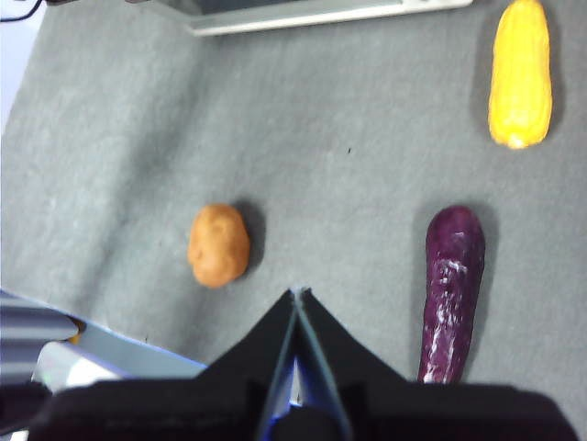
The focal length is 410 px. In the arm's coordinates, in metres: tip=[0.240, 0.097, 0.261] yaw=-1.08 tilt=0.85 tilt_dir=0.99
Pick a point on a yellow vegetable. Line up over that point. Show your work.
Yellow vegetable: pixel (520, 100)
Spot straight below the gripper: (434, 342)
Offset right in the picture ≈ 0.085 m
Offset up in the picture ≈ 0.178 m
Picture right, in the arm's axes = (cos(yaw), sin(yaw)) = (cos(-1.08), sin(-1.08)) = (0.471, -0.882)
Picture up, in the arm's axes = (-sin(yaw), cos(yaw)) = (0.882, 0.471)
Move = offset right × picture right + offset up × picture up = 0.085 × (0.471, -0.882) + 0.178 × (0.882, 0.471) = (0.197, 0.009) m
Goal = tip + move = (0.240, 0.097) + (0.197, 0.009) = (0.437, 0.106) m
Length of the move = √(0.197² + 0.009²) = 0.197 m
Lined up before the move (within 0.02 m)? 0.197 ≥ 0.02, so no
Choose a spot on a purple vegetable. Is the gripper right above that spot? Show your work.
Purple vegetable: pixel (455, 241)
Spot straight below the gripper: (434, 342)
Offset right in the picture ≈ 0.026 m
Offset up in the picture ≈ 0.074 m
Picture right, in the arm's axes = (cos(yaw), sin(yaw)) = (cos(-1.08), sin(-1.08)) = (0.471, -0.882)
Picture up, in the arm's axes = (-sin(yaw), cos(yaw)) = (0.882, 0.471)
Move = offset right × picture right + offset up × picture up = 0.026 × (0.471, -0.882) + 0.074 × (0.882, 0.471) = (0.078, 0.012) m
Goal = tip + move = (0.240, 0.097) + (0.078, 0.012) = (0.318, 0.109) m
Length of the move = √(0.078² + 0.012²) = 0.079 m
Lined up (within 0.02 m)? 0.079 ≥ 0.02, so no
